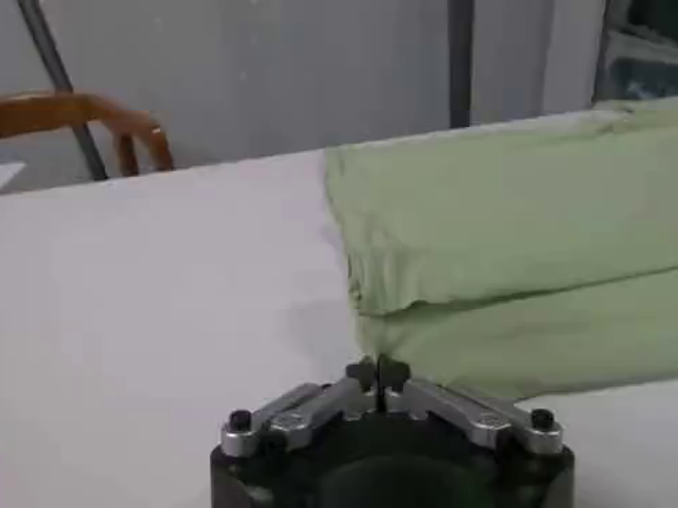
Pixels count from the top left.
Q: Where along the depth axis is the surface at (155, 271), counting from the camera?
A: 31.6 cm
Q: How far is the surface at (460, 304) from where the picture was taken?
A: 25.8 cm
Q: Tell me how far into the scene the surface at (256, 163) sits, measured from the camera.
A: 44.8 cm
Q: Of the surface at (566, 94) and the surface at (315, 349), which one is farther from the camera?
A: the surface at (566, 94)
